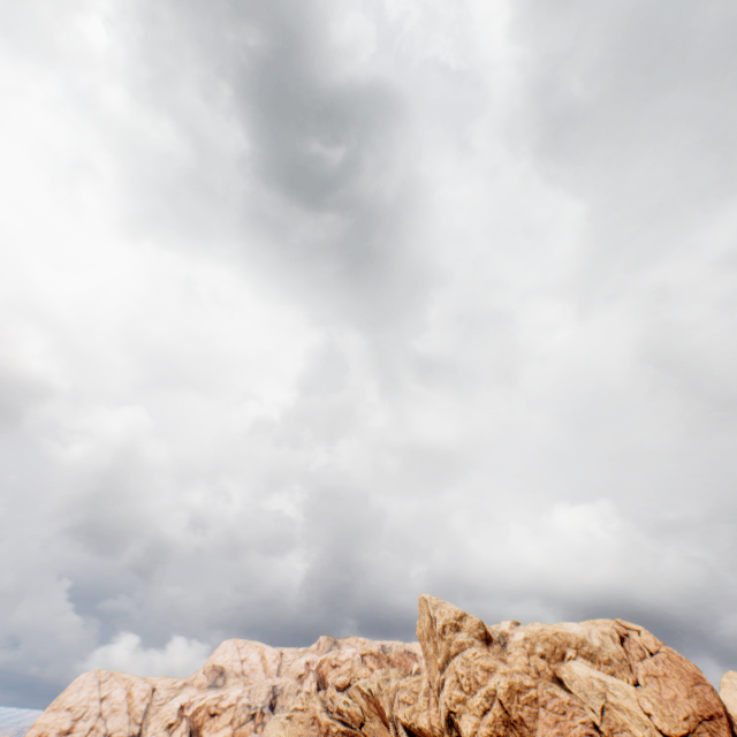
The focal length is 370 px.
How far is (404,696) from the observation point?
236 feet

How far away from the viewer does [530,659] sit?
203ft

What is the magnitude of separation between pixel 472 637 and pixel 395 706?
2597cm

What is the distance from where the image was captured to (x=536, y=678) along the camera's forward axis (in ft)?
189

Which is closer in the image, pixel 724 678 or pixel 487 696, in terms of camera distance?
pixel 487 696

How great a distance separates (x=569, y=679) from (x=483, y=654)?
1294 centimetres

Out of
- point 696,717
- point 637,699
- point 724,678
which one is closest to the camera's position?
point 696,717

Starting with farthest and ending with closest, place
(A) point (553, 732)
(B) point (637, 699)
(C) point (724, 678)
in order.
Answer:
(C) point (724, 678) > (B) point (637, 699) > (A) point (553, 732)

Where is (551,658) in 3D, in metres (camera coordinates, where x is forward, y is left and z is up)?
(62.44, -30.93, -49.07)

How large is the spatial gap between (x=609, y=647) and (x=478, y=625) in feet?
80.4

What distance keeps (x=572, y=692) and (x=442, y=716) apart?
1962 cm

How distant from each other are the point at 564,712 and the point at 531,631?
15.1 m

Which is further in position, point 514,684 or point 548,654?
point 548,654

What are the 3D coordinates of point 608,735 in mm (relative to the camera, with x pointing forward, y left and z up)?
(50156, -32680, -49921)

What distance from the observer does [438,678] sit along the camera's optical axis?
61000mm

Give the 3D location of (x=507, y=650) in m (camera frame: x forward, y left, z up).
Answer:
(65.06, -24.50, -49.71)

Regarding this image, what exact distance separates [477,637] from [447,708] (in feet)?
41.8

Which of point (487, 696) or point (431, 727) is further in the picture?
point (431, 727)

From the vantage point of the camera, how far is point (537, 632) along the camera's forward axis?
2571 inches

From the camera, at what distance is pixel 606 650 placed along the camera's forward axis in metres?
65.4

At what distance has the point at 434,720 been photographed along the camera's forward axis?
217ft

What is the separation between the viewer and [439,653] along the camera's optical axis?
62.9 meters

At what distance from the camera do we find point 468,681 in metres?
55.3
